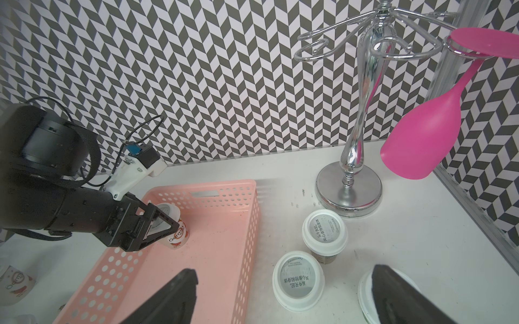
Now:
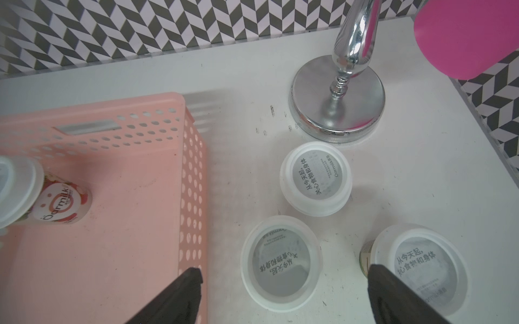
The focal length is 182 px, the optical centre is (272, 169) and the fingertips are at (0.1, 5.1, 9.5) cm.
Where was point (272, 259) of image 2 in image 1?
[292, 277]
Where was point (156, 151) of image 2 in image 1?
[230, 212]
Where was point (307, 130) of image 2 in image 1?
[326, 206]
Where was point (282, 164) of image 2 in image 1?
[304, 222]
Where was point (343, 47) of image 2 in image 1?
[345, 158]
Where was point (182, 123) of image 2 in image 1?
[253, 194]
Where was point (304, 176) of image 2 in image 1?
[317, 229]
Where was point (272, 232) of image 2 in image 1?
[294, 259]
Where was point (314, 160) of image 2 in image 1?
[323, 220]
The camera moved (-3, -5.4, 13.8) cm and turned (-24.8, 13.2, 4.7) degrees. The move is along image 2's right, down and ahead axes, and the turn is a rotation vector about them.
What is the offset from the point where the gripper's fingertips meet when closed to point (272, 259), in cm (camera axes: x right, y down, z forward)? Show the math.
In image 1: (292, 277)
Lens distortion: small
With the camera's turn undone = (292, 277) rotated by (24.8, -13.2, -4.7) degrees = (254, 187)
Disparity in y = 187 - 259 = -72 px
Pixels from centre = 187 - 169 = 18 px
Depth = (focal length * move down - pixels from centre * move ahead) / disparity = (182 * (-5.4) - 18 * 13.8) / (-72) = (-982.8 - 248.4) / (-72) = -1231.2 / (-72) = 17.1 cm
Right of the camera ~ -0.1 cm
Down from the camera ~ 7.9 cm
Offset = (right, down, depth) - fingertips = (-0.1, 7.9, 17.1) - (0.1, 5.1, 9.5) = (-0.2, 2.8, 7.6) cm
If I closed now, would that point be between the fingertips? no
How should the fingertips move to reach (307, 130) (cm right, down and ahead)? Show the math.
In image 1: (326, 206)
Lens distortion: small
With the camera's turn undone = (326, 206) rotated by (24.8, -13.2, -4.7) degrees = (282, 123)
Disparity in x = 282 - 307 = -25 px
Pixels from centre = 282 - 272 = 10 px
Depth = (focal length * move right - pixels from centre * move ahead) / disparity = (182 * (-3) - 10 * 13.8) / (-25) = (-546 - 138) / (-25) = -684 / (-25) = 27.4 cm
Right of the camera ~ 5.3 cm
Down from the camera ~ -5.5 cm
Offset = (right, down, depth) - fingertips = (5.3, -5.5, 27.4) - (0.1, 5.1, 9.5) = (5.2, -10.6, 17.9) cm
If I closed now, would that point be between the fingertips? no
